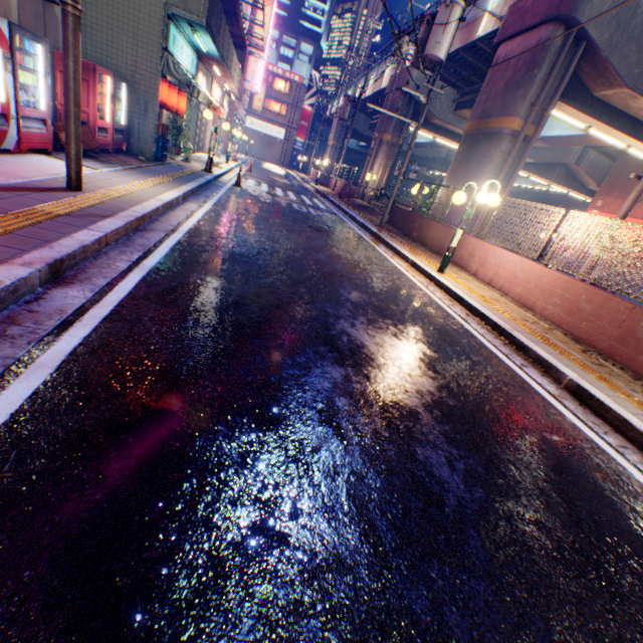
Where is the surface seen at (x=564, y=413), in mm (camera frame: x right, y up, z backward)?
(2911, -1103, -3857)

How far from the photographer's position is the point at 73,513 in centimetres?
146

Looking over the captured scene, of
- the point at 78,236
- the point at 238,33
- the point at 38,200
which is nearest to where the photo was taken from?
the point at 78,236

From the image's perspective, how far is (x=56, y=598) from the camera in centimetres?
120

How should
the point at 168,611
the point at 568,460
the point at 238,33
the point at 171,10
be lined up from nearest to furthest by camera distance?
the point at 168,611 < the point at 568,460 < the point at 171,10 < the point at 238,33

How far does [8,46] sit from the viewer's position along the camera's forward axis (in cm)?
543

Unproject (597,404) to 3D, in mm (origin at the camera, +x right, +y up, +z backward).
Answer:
(3468, -1042, -4043)

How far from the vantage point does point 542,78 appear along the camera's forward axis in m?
11.1

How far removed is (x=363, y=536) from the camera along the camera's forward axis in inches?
69.7

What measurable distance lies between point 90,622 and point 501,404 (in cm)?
374

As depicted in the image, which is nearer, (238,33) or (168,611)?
(168,611)

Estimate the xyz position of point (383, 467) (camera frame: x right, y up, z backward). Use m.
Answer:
(0.43, -1.02, -2.25)

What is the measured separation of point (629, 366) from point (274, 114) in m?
57.8

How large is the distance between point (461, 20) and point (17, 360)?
1543cm

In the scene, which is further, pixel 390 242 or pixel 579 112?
pixel 579 112

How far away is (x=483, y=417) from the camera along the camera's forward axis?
10.6ft

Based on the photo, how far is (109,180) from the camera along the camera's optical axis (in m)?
6.58

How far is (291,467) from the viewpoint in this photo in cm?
202

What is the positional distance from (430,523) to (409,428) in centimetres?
83

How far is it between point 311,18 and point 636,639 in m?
92.1

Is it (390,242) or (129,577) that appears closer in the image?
(129,577)

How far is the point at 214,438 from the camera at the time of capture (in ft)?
6.70

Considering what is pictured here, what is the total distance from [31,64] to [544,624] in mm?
10451
